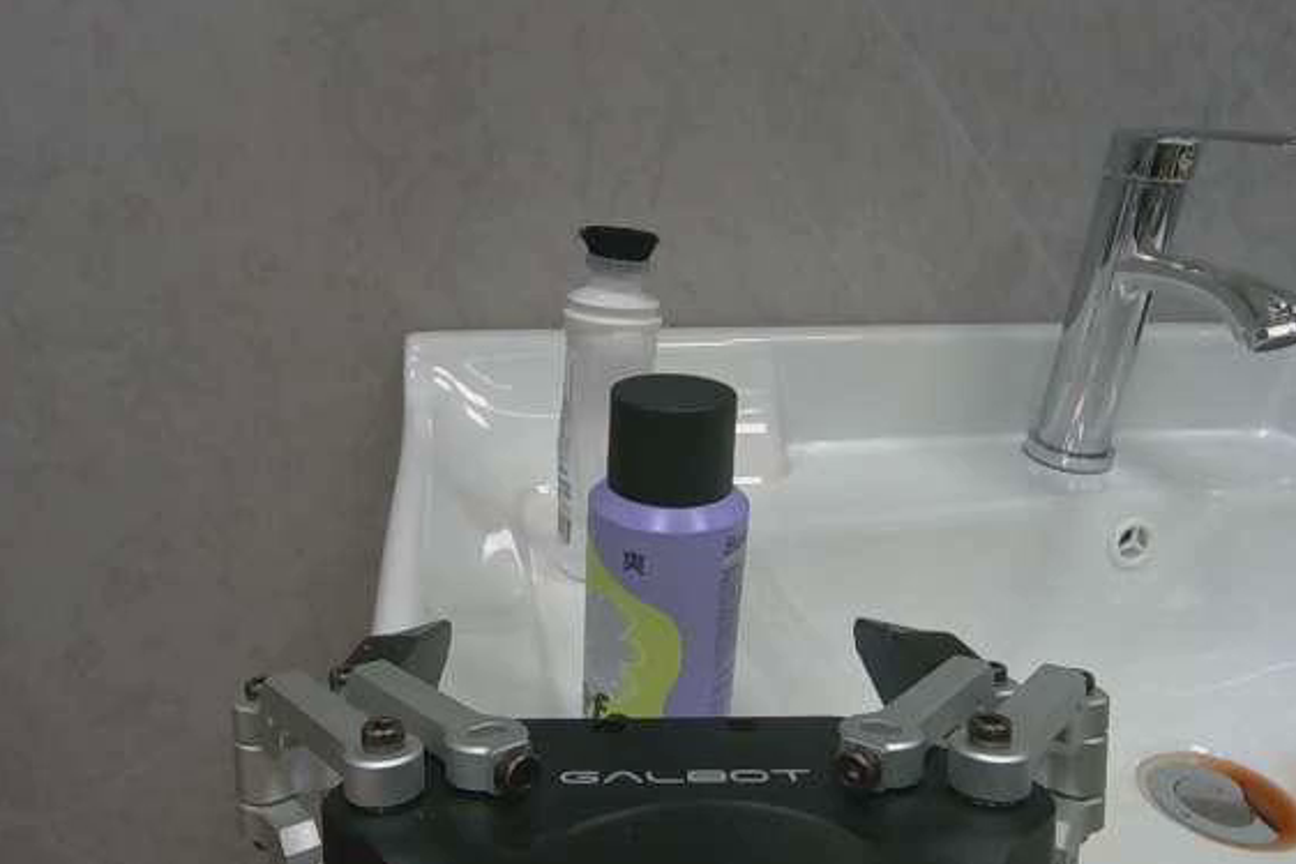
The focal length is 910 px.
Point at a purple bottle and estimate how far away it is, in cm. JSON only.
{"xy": [665, 558], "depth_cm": 23.3}
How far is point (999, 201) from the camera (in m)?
0.56
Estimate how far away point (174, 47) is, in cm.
45.6
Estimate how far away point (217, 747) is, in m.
0.59
